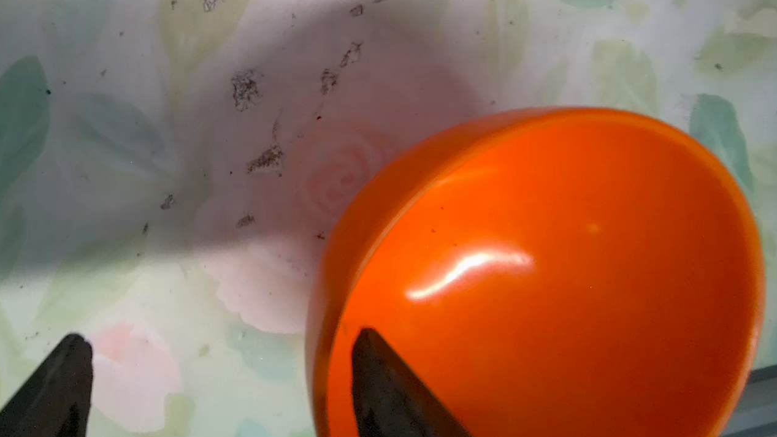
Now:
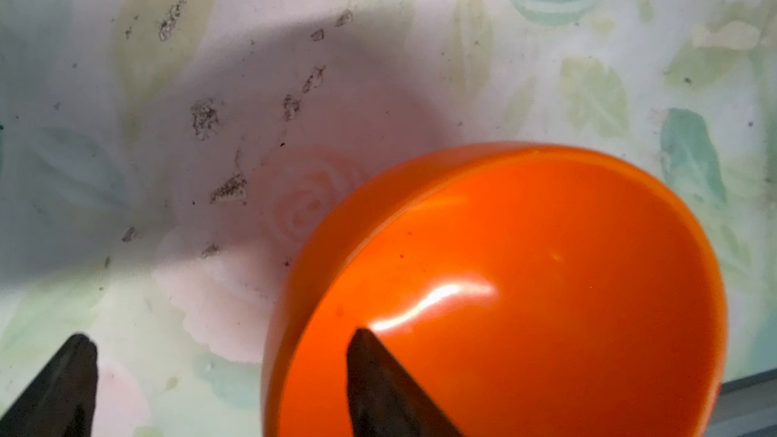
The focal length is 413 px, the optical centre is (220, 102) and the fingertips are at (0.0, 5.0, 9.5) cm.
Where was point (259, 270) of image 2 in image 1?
[292, 241]
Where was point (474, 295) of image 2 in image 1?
[505, 266]
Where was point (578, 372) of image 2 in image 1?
[610, 343]
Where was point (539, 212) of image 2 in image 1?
[574, 185]
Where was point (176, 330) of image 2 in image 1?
[210, 298]
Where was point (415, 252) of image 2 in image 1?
[447, 226]
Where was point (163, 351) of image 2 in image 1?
[196, 318]
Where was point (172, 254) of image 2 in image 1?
[208, 223]
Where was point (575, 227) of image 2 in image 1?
[611, 199]
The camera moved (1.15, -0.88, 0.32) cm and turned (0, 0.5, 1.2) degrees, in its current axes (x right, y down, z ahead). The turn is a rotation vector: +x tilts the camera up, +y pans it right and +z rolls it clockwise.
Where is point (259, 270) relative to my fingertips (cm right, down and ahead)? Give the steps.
In image 1: (292, 241)
Lens distortion: small
Corrected for the turn = (292, 241) rotated by (0, -0.5, -1.2) degrees = (291, 239)
Disparity in x = 291 - 259 = 32 px
Pixels from centre = 291 - 220 = 71 px
Depth = (focal length * move right - pixels from centre * move ahead) / disparity = (413 * 1.15 - 71 * 0.32) / 32 = (474.95 - 22.72) / 32 = 452.23 / 32 = 14.1 cm
Right of the camera ~ 1.3 cm
Down from the camera ~ 5.3 cm
From the fingertips = (right, down, depth) - fingertips = (1.3, 5.3, 14.1) - (0.0, 5.0, 9.5) = (1.3, 0.3, 4.6) cm
Would the fingertips close on that exact spot? no
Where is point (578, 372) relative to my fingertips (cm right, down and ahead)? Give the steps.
In image 1: (610, 343)
Lens distortion: small
Corrected for the turn = (610, 343) rotated by (0, -0.5, -1.2) degrees = (608, 333)
Disparity in y = 333 - 372 = -39 px
Pixels from centre = 333 - 102 = 231 px
Depth = (focal length * move down - pixels from centre * move ahead) / disparity = (413 * (-0.88) - 231 * 0.32) / (-39) = (-363.44 - 73.92) / (-39) = -437.36 / (-39) = 11.2 cm
Right of the camera ~ 9.8 cm
Down from the camera ~ 6.9 cm
From the fingertips = (right, down, depth) - fingertips = (9.8, 6.9, 11.2) - (0.0, 5.0, 9.5) = (9.8, 1.9, 1.7) cm
Would the fingertips close on that exact spot? no
